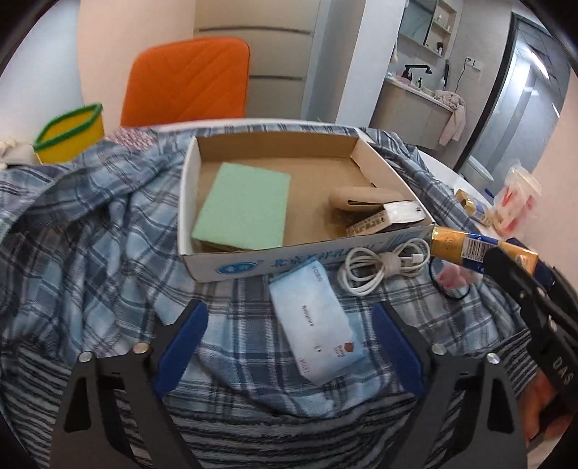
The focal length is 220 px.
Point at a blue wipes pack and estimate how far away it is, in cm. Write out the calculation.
Location: (324, 344)
Opposite edges: (286, 337), (343, 309)
Size in pixels = sqrt((343 - 286)^2 + (337 - 309)^2) = 64 px
Actual size ≈ 4.0 cm
Depth = focal length * actual size / size in pixels = 220 * 4.0 / 64 = 13.8 cm
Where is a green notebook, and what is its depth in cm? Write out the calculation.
Location: (244, 210)
Opposite edges: (205, 202), (285, 216)
Size in pixels = sqrt((285 - 205)^2 + (216 - 202)^2) = 81 px
Actual size ≈ 6.9 cm
Depth = focal length * actual size / size in pixels = 220 * 6.9 / 81 = 18.7 cm
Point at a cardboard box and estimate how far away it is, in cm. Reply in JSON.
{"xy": [320, 163], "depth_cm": 30.0}
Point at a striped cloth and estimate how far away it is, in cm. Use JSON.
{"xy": [225, 403], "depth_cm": 11.2}
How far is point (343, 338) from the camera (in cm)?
12.4
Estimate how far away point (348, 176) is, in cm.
29.4
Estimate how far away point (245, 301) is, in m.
0.16
